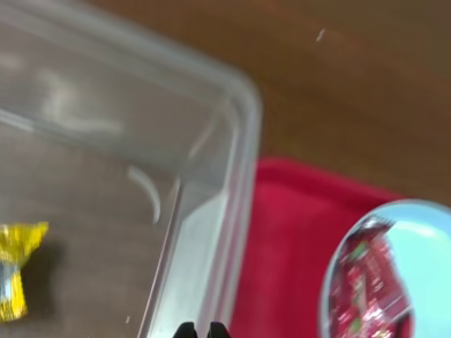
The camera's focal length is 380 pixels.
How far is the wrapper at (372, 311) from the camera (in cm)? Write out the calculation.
Physical size ≈ 5.3 cm
Opposite edges: (330, 311), (411, 311)
Size in pixels = 411 - 330 = 81 px
Depth = focal length · physical size / size in pixels = 380 · 5.3 / 81 = 24.9 cm
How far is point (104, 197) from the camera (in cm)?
23.6
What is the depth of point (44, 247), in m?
0.217
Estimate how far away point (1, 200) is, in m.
0.218
